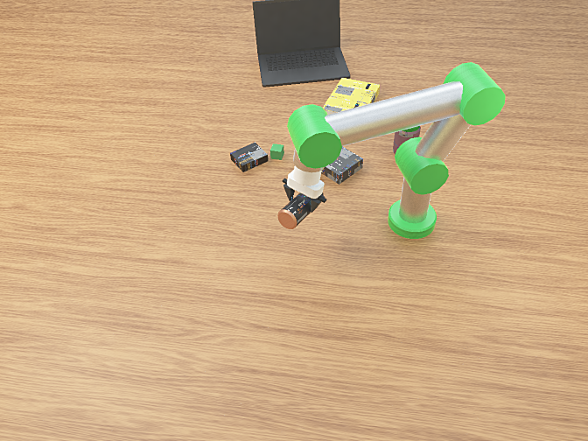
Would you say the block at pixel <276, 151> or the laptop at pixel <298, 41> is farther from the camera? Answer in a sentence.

Of the block at pixel <276, 151> and the laptop at pixel <298, 41>, the one with the larger depth is the laptop.

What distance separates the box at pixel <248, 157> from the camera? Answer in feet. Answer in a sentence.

As far as I can tell, the box at pixel <248, 157> is 5.2 ft from the camera.

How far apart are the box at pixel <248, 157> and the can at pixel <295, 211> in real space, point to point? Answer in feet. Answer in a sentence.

Measured in 3D, the distance from the box at pixel <248, 157> to the can at pixel <295, 211> is 1.4 ft.

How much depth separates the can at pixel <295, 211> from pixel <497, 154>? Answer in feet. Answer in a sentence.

The depth offset of pixel <497, 154> relative to the can at pixel <295, 211> is 1.2 ft.

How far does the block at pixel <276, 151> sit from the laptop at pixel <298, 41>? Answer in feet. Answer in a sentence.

The real-world distance between the laptop at pixel <298, 41> and the block at pixel <276, 151> is approximately 2.1 ft.

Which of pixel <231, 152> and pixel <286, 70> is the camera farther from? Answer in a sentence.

Ranking pixel <231, 152> and pixel <286, 70> by depth, the farther comes out as pixel <286, 70>.

